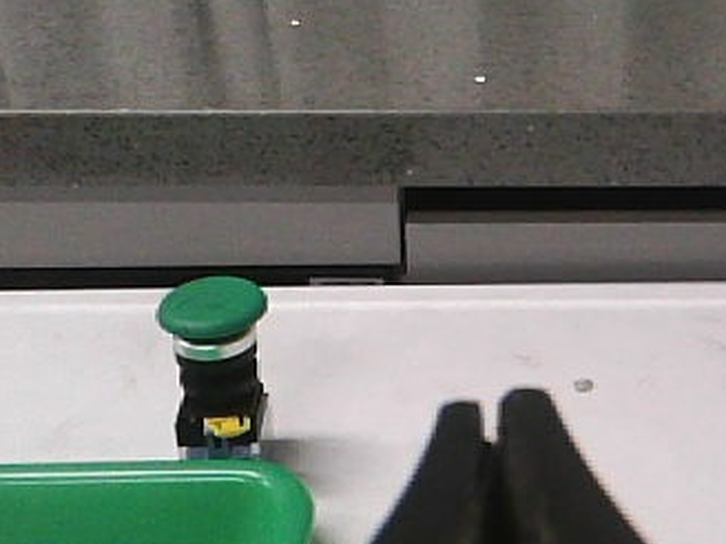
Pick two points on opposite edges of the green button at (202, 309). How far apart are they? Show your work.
Real size ≈ 3.8 cm
Edges: (158, 309), (266, 309)
Size in pixels = 266 − 158 = 108 px
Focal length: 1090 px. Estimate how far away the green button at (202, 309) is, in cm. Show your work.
Depth = focal length × real size / size in pixels = 1090 × 3.8 / 108 = 38.4 cm
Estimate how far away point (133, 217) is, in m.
0.555
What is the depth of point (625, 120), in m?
0.526
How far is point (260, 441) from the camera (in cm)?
41.2
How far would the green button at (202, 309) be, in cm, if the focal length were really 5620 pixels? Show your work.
Depth = focal length × real size / size in pixels = 5620 × 3.8 / 108 = 197.7 cm
